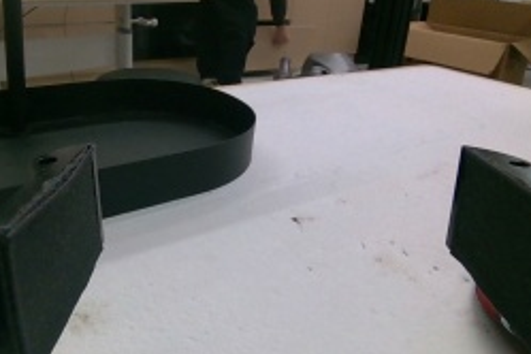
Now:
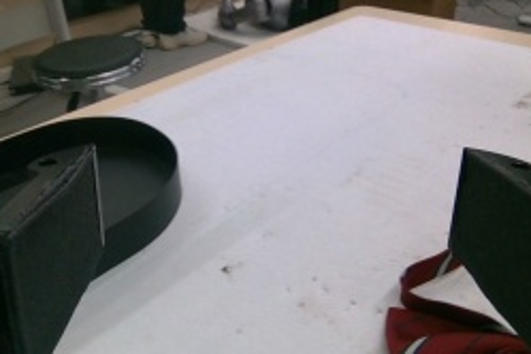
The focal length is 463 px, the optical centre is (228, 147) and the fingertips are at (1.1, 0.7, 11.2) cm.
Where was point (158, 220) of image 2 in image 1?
[226, 170]
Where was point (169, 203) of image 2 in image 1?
[238, 158]
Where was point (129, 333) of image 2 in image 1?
[191, 250]
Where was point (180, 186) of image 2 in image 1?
[249, 150]
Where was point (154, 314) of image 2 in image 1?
[218, 240]
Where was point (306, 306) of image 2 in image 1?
[383, 261]
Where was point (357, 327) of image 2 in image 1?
[441, 288]
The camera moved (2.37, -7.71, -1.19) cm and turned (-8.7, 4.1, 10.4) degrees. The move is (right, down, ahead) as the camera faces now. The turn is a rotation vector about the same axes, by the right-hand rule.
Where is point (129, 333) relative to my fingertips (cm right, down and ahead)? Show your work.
Same point in image 1: (191, 250)
Lens distortion: small
Without the rotation = (191, 250) rotated by (8.7, -4.1, -10.4) degrees = (171, 187)
Disparity in y = 187 − 333 = -146 px
Pixels from centre = 187 − 147 = 40 px
Depth = (focal length × move down − pixels from centre × move ahead) ÷ disparity = (463 × (-7.71) − 40 × (-1.19)) ÷ (-146) = (-3569.73 − (-47.6)) ÷ (-146) = -3522.13 ÷ (-146) = 24.1 cm
Right of the camera = (x − centre x) × depth ÷ focal length = (129 − 228) × 24.1 ÷ 463 = -5.2 cm
Down from the camera = (y − centre y) × depth ÷ focal length = (333 − 147) × 24.1 ÷ 463 = 9.7 cm
Offset = (right, down, depth) − fingertips = (-5.2, 9.7, 24.1) − (1.1, 0.7, 11.2) = (-6.3, 9.0, 12.9) cm
Would the fingertips close on that exact spot? no
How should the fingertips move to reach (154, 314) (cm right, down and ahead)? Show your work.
Same point in image 1: (218, 240)
Lens distortion: small
Without the rotation = (218, 240) rotated by (8.7, -4.1, -10.4) degrees = (196, 172)
Disparity in y = 172 − 314 = -142 px
Pixels from centre = 172 − 147 = 25 px
Depth = (focal length × move down − pixels from centre × move ahead) ÷ disparity = (463 × (-7.71) − 25 × (-1.19)) ÷ (-142) = (-3569.73 − (-29.75)) ÷ (-142) = -3539.98 ÷ (-142) = 24.9 cm
Right of the camera = (x − centre x) × depth ÷ focal length = (154 − 228) × 24.9 ÷ 463 = -4.0 cm
Down from the camera = (y − centre y) × depth ÷ focal length = (314 − 147) × 24.9 ÷ 463 = 9.0 cm
Offset = (right, down, depth) − fingertips = (-4.0, 9.0, 24.9) − (1.1, 0.7, 11.2) = (-5.1, 8.3, 13.7) cm
Would the fingertips close on that exact spot? no
